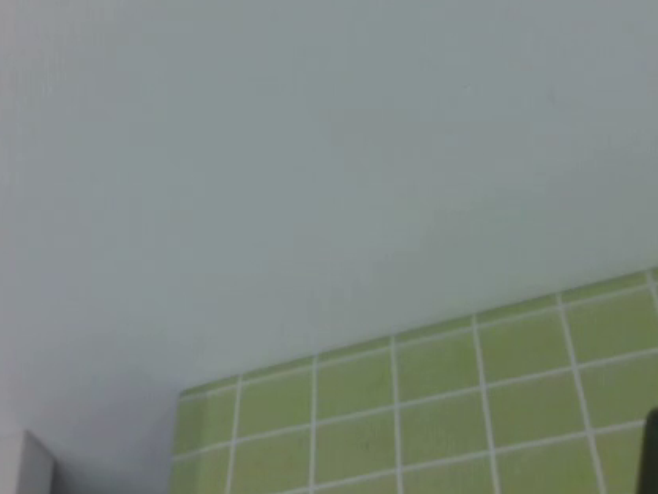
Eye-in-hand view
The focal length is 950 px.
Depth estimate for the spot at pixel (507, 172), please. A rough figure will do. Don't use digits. four hundred fifty-one millimetres
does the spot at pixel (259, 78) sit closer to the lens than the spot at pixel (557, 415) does yep
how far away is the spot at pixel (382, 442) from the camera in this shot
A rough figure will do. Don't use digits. five hundred millimetres
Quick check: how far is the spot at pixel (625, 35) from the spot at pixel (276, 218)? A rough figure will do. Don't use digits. one hundred eighty-two millimetres
